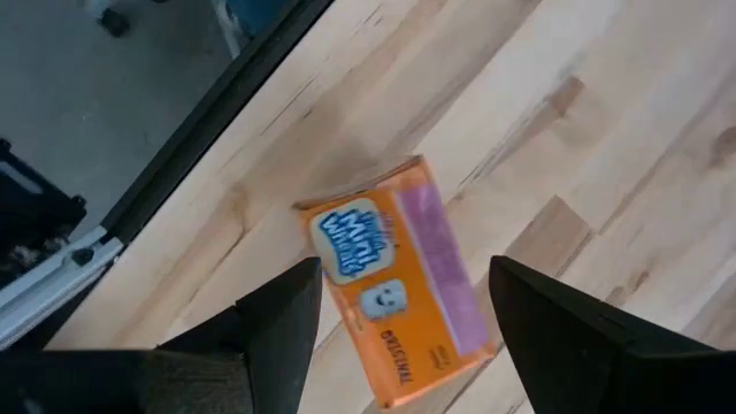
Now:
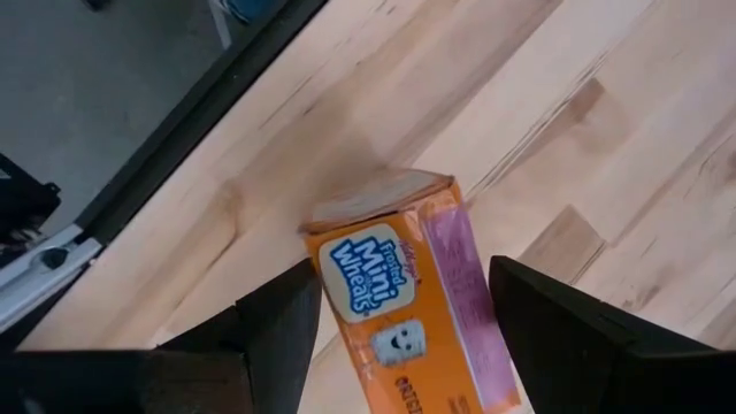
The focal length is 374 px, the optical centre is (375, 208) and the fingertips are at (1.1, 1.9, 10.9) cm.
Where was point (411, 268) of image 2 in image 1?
[389, 234]
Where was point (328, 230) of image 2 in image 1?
[317, 205]
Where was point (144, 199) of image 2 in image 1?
[160, 202]
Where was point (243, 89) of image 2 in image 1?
[247, 97]
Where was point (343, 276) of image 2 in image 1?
[331, 244]
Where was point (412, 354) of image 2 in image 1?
[395, 310]
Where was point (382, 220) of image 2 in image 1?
[363, 194]
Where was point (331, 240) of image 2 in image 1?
[320, 214]
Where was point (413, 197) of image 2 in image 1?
[388, 174]
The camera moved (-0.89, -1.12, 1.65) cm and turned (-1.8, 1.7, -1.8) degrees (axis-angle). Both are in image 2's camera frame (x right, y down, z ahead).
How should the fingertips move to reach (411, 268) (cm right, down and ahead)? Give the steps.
Match in image 1: (389, 234)
Lens distortion: small
Corrected for the turn = (389, 234) rotated by (1.8, -1.7, 1.8) degrees = (377, 222)
Parallax in y = 222 - 268 = -46 px
Pixels from centre = 222 - 208 = 14 px
Depth = (focal length · move down - pixels from centre · move ahead) / parallax = (374 · (-1.12) - 14 · 1.65) / (-46) = (-418.88 - 23.1) / (-46) = -441.98 / (-46) = 9.6 cm
Right of the camera = (x - centre x) · depth / focal length = (411 - 375) · 9.6 / 374 = 0.9 cm
Down from the camera = (y - centre y) · depth / focal length = (268 - 208) · 9.6 / 374 = 1.5 cm
From the fingertips = (right, down, depth) - fingertips = (0.9, 1.5, 9.6) - (1.1, 1.9, 10.9) = (-0.2, -0.4, -1.3) cm
If I closed now, would that point be between the fingertips? yes
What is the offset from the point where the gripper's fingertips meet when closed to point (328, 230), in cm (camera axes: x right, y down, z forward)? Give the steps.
Match in image 1: (317, 205)
Lens distortion: small
Corrected for the turn = (317, 205) rotated by (1.8, -1.7, 1.8) degrees = (306, 191)
Parallax in y = 191 - 230 = -39 px
Pixels from centre = 191 - 208 = -17 px
Depth = (focal length · move down - pixels from centre · move ahead) / parallax = (374 · (-1.12) - (-17) · 1.65) / (-39) = (-418.88 - (-28.05)) / (-39) = -390.83 / (-39) = 10.0 cm
Right of the camera = (x - centre x) · depth / focal length = (328 - 375) · 10.0 / 374 = -1.3 cm
Down from the camera = (y - centre y) · depth / focal length = (230 - 208) · 10.0 / 374 = 0.6 cm
From the fingertips = (right, down, depth) - fingertips = (-1.3, 0.6, 10.0) - (1.1, 1.9, 10.9) = (-2.4, -1.3, -0.9) cm
If I closed now, would that point be between the fingertips? maybe
